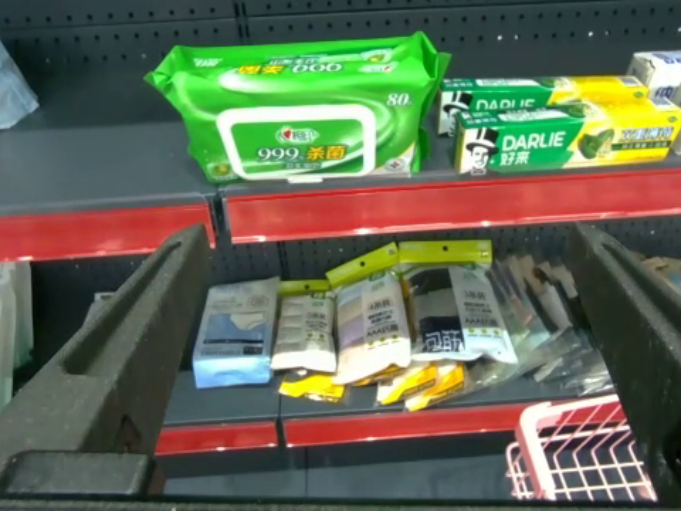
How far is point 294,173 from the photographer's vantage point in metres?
0.384

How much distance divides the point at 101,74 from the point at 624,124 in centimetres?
59.1

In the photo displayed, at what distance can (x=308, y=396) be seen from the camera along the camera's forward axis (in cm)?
71.6

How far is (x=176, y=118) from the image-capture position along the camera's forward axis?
1.672 feet

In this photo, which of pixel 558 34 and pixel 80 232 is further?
pixel 558 34

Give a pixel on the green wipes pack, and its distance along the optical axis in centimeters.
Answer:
(301,105), 33.2 centimeters

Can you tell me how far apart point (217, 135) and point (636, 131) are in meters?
0.345

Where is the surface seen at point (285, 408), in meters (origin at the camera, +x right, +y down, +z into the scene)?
(-0.081, 0.229, 0.704)

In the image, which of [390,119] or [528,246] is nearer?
[390,119]

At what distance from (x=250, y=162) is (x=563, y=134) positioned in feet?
0.845

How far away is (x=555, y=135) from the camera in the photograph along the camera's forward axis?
15.05 inches

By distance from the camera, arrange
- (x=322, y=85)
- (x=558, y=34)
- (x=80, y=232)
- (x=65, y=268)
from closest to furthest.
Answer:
(x=322, y=85) → (x=80, y=232) → (x=558, y=34) → (x=65, y=268)

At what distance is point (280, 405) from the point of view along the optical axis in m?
0.708

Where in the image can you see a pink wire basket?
(578, 454)

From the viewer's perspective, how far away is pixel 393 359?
677mm

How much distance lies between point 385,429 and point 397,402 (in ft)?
0.150

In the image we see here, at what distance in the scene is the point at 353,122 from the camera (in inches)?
13.36

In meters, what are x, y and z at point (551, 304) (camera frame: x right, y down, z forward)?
(0.350, 0.082, 0.770)

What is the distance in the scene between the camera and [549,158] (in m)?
0.395
